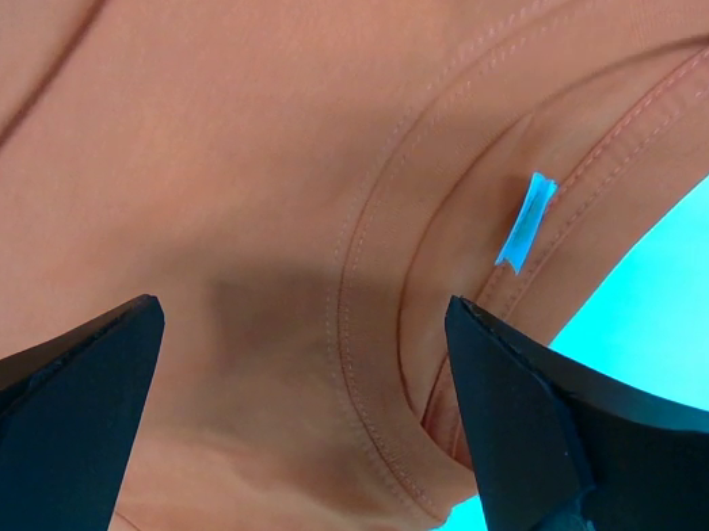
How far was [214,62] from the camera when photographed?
152 mm

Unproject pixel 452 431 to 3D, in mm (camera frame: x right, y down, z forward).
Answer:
(34, 57, 187)

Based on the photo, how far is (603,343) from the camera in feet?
0.576

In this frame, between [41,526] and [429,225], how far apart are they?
0.122 m

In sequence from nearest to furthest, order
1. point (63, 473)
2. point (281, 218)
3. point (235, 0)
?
point (63, 473)
point (235, 0)
point (281, 218)

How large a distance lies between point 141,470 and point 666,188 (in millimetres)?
205

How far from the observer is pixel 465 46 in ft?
0.485

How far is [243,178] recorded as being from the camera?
16.3 cm

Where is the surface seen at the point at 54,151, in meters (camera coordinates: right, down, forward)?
(-0.096, -0.037, 0.163)

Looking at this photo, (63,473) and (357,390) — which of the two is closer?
(63,473)

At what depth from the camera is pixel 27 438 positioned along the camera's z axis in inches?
3.20

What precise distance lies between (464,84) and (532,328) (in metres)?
0.079

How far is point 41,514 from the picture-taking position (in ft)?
0.283

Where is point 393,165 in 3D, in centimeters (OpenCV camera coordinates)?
(1.2, -3.0, 15.9)

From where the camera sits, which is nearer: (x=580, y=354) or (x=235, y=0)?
(x=235, y=0)

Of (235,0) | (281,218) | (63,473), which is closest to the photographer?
(63,473)

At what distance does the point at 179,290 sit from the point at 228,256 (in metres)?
0.021

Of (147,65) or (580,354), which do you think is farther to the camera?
(580,354)

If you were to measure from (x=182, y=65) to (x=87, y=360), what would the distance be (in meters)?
0.093

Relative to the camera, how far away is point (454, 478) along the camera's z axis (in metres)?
0.192

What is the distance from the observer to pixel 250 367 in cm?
18.4

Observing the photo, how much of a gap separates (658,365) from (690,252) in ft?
0.127

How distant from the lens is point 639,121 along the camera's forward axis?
0.498 feet
